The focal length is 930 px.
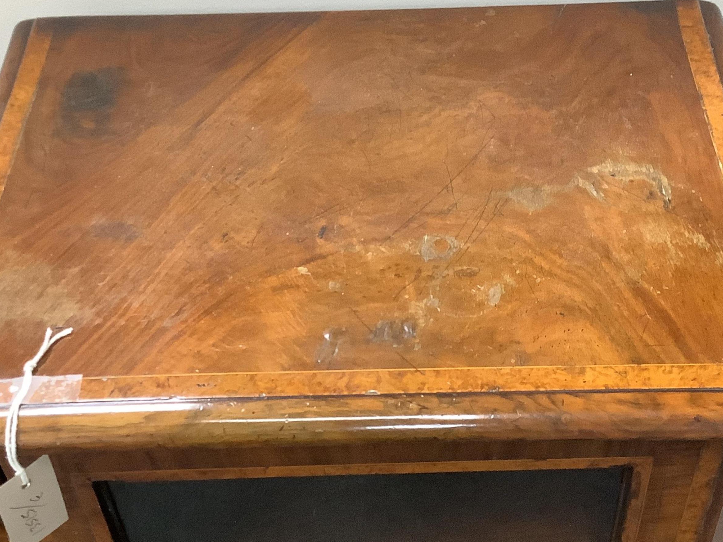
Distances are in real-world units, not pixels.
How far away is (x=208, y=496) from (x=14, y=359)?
0.52ft

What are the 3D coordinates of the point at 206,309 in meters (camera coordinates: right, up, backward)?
(-0.09, -0.02, -0.56)

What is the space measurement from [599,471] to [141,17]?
20.6 inches

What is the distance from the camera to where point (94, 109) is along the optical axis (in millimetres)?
714

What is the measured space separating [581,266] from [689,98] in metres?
0.20

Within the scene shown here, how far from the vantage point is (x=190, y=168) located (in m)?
0.66

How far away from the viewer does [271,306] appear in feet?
1.84

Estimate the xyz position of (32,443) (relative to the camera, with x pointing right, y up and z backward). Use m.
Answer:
(-0.18, -0.09, -0.52)

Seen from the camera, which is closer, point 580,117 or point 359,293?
point 359,293

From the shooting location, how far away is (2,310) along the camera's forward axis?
572 mm

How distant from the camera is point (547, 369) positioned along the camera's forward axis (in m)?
0.52

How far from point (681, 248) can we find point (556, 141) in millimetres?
132

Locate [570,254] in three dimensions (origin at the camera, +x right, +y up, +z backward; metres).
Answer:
(0.13, 0.01, -0.58)

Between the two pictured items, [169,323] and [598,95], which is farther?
[598,95]

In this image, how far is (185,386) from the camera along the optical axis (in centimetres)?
52

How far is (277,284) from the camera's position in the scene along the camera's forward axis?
574 mm

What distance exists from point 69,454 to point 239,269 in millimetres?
150

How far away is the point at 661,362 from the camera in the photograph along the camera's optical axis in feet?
1.69

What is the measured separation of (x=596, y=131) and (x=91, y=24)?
1.39 feet

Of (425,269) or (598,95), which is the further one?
(598,95)

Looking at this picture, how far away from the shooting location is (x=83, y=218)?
629mm
